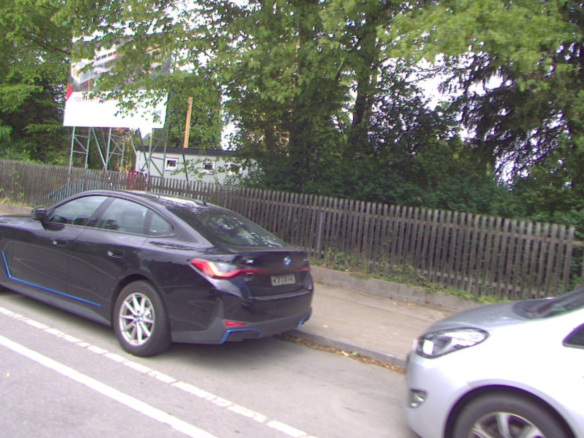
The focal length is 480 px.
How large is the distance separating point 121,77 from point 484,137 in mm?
7030

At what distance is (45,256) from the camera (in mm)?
5171

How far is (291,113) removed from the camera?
32.7ft

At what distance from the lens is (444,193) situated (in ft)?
26.4

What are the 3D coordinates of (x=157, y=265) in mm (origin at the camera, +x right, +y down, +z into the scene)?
(-1186, 395, 4281)

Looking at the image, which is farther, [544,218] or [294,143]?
[294,143]

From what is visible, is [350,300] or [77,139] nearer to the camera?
[350,300]

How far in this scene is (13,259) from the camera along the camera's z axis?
5.60 metres

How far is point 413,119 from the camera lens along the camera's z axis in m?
8.61

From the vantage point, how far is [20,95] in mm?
16240

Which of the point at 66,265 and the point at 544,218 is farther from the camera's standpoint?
the point at 544,218

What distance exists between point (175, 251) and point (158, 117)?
26.7 feet

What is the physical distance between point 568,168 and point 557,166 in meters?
0.33

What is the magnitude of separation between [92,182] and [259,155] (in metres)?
4.91

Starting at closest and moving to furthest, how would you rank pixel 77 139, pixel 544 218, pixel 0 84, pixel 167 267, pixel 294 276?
pixel 167 267 → pixel 294 276 → pixel 544 218 → pixel 77 139 → pixel 0 84

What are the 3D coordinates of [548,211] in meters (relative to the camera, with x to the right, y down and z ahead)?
(4.06, -0.10, 7.45)

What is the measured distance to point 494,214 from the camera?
7.32 meters

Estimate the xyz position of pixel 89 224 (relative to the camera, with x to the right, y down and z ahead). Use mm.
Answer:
(-2127, 56, 5098)

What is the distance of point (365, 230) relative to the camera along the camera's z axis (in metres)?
8.19

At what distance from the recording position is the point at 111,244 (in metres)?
4.71

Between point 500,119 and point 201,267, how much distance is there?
702 cm

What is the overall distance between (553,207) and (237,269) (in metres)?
6.39

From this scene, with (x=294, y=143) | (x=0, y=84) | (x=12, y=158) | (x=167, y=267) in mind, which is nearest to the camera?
(x=167, y=267)
